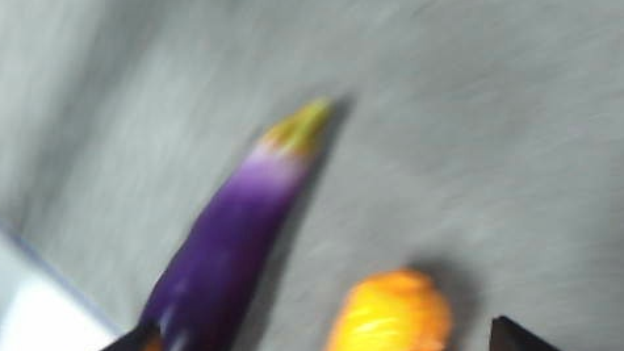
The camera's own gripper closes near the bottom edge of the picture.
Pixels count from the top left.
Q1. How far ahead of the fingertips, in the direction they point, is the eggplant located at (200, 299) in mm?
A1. 165

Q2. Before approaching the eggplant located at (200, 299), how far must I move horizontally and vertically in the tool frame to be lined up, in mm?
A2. left by 66, down by 90

